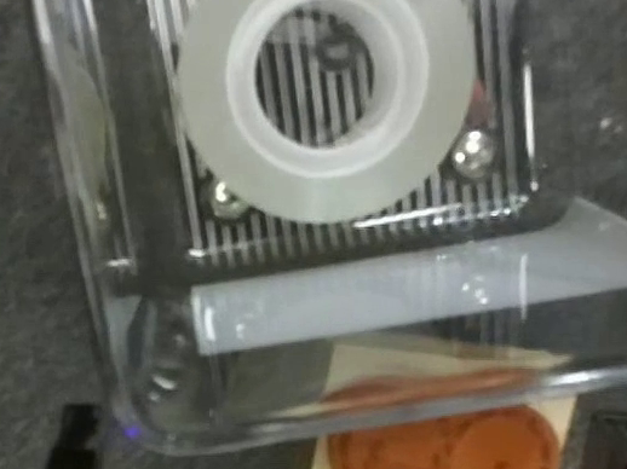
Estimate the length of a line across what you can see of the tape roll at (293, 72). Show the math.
True size ≈ 5.3 cm
Edge pixels: (178, 82), (474, 58)
Apparent size = √((474 - 178)² + (82 - 58)²) = 297 px
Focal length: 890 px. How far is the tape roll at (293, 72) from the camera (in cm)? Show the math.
Distance from the camera = focal length · true size / apparent size = 890 · 5.3 / 297 = 15.9 cm
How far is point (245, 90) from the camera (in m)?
0.160
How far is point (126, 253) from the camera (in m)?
0.184
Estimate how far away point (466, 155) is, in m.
0.183
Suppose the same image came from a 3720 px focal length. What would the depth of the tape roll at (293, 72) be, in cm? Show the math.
Distance from the camera = focal length · true size / apparent size = 3720 · 5.3 / 297 = 66.4 cm
